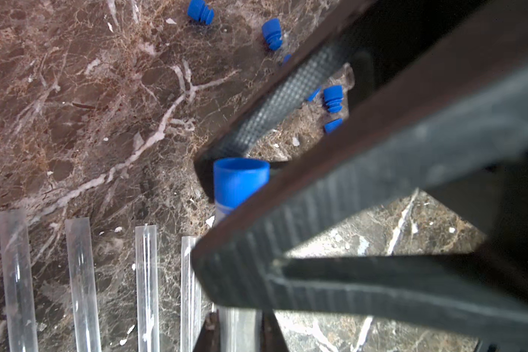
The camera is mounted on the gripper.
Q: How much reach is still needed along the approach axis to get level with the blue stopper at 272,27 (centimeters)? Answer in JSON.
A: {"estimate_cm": 19.7}
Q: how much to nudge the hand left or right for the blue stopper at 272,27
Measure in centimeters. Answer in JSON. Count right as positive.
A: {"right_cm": 3.3}
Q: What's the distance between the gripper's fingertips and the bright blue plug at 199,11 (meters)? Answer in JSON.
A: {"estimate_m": 0.218}
